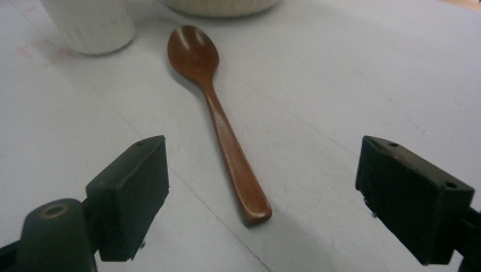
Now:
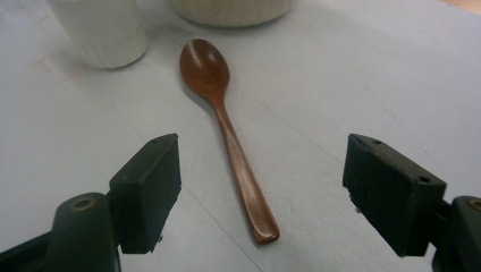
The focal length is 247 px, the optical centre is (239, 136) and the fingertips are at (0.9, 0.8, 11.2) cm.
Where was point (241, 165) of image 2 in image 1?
[231, 147]
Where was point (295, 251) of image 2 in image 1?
[289, 231]
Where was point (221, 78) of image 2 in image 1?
[210, 63]
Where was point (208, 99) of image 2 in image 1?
[196, 82]
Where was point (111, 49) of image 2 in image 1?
[96, 31]
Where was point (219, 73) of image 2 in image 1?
[208, 57]
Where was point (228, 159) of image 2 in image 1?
[217, 140]
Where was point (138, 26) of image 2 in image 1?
[125, 11]
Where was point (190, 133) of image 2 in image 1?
[176, 115]
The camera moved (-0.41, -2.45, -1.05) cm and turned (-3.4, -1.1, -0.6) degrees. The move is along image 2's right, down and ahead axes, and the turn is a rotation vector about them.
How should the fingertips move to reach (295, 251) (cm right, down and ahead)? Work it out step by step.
In image 1: (289, 231)
Lens distortion: small
Corrected for the turn = (289, 231) rotated by (3.4, 1.1, 0.6) degrees = (292, 215)
Shift in y = 215 − 251 = -36 px
Pixels from centre = 215 − 136 = 79 px
Depth = (focal length × move down − pixels from centre × move ahead) / shift = (247 × (-2.45) − 79 × (-1.05)) / (-36) = (-605.15 − (-82.95)) / (-36) = -522.2 / (-36) = 14.5 cm
Right of the camera = (x − centre x) × depth / focal length = (295 − 239) × 14.5 / 247 = 3.3 cm
Down from the camera = (y − centre y) × depth / focal length = (251 − 136) × 14.5 / 247 = 6.8 cm
From the fingertips = (right, down, depth) − fingertips = (3.3, 6.8, 14.5) − (0.9, 0.8, 11.2) = (2.4, 6.0, 3.3) cm
Would the fingertips close on that exact spot? no
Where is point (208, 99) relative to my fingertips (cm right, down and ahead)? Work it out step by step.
In image 1: (196, 82)
Lens distortion: small
Corrected for the turn = (196, 82) rotated by (3.4, 1.1, 0.6) degrees = (201, 66)
Shift in y = 66 − 99 = -33 px
Pixels from centre = 66 − 136 = -70 px
Depth = (focal length × move down − pixels from centre × move ahead) / shift = (247 × (-2.45) − (-70) × (-1.05)) / (-33) = (-605.15 − 73.5) / (-33) = -678.65 / (-33) = 20.6 cm
Right of the camera = (x − centre x) × depth / focal length = (208 − 239) × 20.6 / 247 = -2.6 cm
Down from the camera = (y − centre y) × depth / focal length = (99 − 136) × 20.6 / 247 = -3.1 cm
From the fingertips = (right, down, depth) − fingertips = (-2.6, -3.1, 20.6) − (0.9, 0.8, 11.2) = (-3.5, -3.9, 9.4) cm
Would the fingertips close on that exact spot? no
